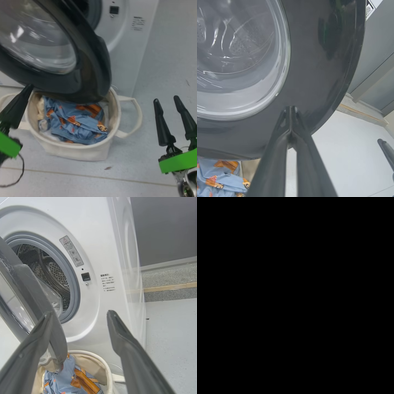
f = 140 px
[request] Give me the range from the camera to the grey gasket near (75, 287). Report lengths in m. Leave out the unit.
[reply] 0.398
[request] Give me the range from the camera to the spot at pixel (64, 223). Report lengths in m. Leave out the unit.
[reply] 0.299
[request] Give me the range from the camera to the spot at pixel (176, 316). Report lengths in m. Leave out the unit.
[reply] 0.867
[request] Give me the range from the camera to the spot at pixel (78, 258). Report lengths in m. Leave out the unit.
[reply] 0.352
